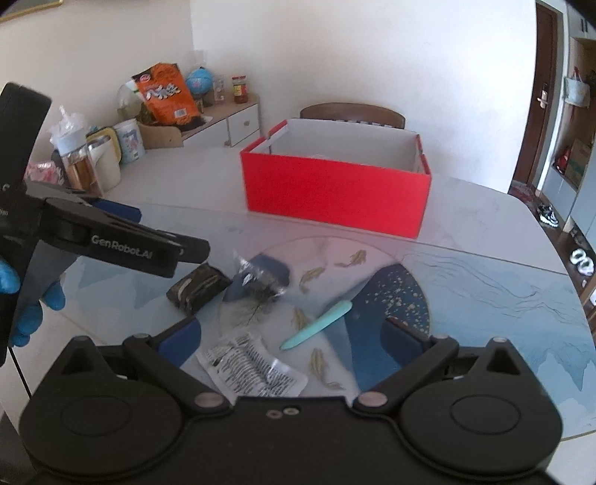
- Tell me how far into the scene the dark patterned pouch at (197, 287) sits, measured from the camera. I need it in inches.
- 11.7 in.
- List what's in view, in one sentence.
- In view are a red box with a white interior, several small packets, a mint-green stick-like item, a wooden chair, bottles and cups, an orange bag, a small globe, a cabinet, a door and some shoes.
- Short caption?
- A black gripper reaches over a table with small packets, a mint-green item and an open red box.
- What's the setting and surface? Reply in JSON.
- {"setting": "room in a home", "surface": "table with a blue and white pattern featuring fish"}
